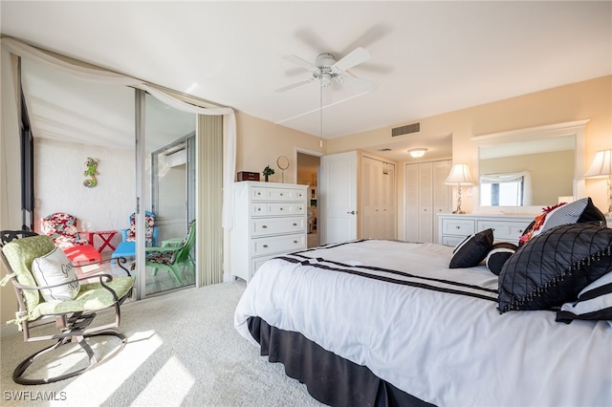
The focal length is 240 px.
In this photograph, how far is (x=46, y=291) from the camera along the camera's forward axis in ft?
5.31

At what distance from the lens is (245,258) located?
316 cm

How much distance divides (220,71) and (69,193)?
247 centimetres

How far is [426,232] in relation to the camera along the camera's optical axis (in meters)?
5.47

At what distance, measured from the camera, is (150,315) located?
236cm

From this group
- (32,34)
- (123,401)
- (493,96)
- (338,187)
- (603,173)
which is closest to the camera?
(123,401)

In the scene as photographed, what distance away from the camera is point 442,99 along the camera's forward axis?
10.5 feet

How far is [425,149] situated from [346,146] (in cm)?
145

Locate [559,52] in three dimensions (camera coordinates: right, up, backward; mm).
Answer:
(2284, 1364, -2172)

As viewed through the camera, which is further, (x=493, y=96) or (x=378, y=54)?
(x=493, y=96)

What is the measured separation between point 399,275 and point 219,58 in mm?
2435

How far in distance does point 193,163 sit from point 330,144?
9.30 ft

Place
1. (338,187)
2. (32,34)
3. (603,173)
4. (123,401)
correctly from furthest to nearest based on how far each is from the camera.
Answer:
(338,187) → (603,173) → (32,34) → (123,401)

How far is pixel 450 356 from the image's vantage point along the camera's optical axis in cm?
93

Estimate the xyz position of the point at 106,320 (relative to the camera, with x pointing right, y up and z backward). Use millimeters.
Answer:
(-1876, -1102, -2271)

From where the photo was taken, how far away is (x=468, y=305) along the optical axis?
3.22 ft

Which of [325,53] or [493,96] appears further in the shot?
[493,96]

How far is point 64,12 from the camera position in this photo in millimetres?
1761

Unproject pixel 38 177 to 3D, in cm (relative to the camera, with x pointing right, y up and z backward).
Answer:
(-303, 30, -274)

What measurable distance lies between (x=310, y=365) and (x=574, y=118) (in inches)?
149

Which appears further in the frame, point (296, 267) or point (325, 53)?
point (325, 53)

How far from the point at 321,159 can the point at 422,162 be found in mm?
2422

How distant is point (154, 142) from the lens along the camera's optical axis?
2957mm
